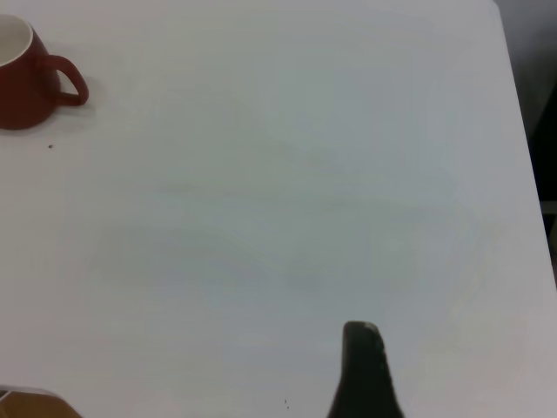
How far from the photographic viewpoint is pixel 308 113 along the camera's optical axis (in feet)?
1.898

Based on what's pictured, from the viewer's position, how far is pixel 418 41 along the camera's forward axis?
0.637 metres

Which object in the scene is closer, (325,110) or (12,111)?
(12,111)

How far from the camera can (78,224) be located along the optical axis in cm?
50.5

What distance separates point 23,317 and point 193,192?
186 mm

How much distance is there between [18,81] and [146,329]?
261 mm

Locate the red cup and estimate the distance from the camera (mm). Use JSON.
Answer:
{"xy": [26, 88], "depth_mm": 509}

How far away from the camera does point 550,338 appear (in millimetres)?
466

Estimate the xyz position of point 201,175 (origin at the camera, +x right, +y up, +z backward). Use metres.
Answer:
(-0.073, 0.039, -0.536)

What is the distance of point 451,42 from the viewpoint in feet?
2.092

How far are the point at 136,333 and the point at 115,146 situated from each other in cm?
20.1

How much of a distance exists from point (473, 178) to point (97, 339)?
1.287ft

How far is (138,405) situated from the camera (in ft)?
1.403

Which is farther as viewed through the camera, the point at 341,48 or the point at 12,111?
the point at 341,48

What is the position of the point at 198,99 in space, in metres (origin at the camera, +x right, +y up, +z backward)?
(-0.082, 0.125, -0.583)

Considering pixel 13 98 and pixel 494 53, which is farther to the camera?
pixel 494 53

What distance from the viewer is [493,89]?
23.78 inches

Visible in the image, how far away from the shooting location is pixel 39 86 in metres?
0.521
